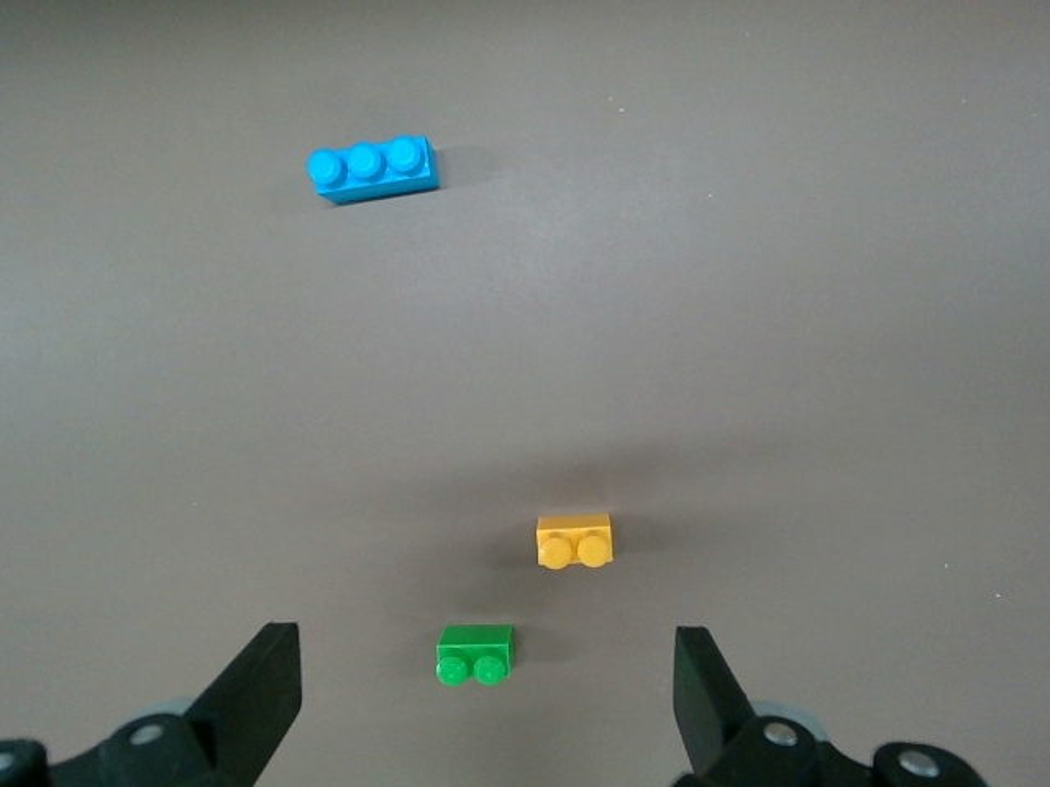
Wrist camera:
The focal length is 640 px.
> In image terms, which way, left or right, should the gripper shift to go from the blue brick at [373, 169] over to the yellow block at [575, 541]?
right
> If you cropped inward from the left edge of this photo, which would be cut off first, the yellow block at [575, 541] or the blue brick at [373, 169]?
the blue brick
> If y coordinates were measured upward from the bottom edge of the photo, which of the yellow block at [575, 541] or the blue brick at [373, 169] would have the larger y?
the blue brick
